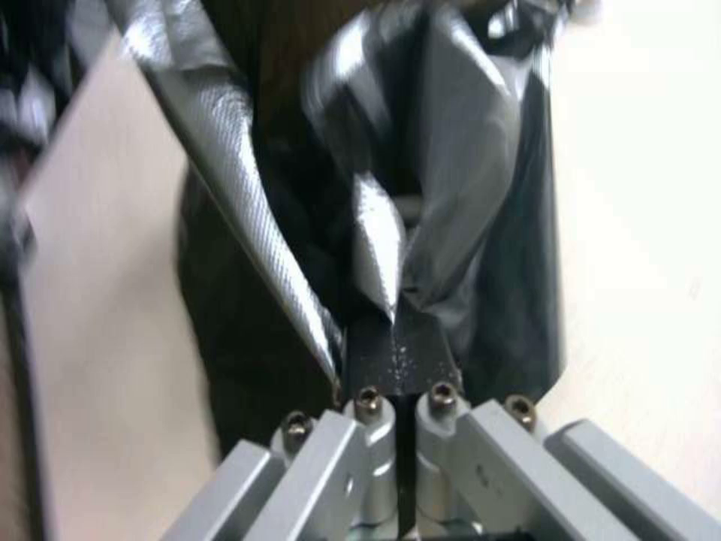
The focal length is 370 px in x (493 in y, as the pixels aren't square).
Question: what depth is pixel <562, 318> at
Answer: Estimated at 25.5cm.

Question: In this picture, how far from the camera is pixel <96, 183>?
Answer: I'd say 60.8cm.

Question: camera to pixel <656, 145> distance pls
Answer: The depth is 24.1cm.

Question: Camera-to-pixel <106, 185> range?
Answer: Its depth is about 59.3cm.

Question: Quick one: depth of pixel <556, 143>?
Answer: Maybe 27.1cm.

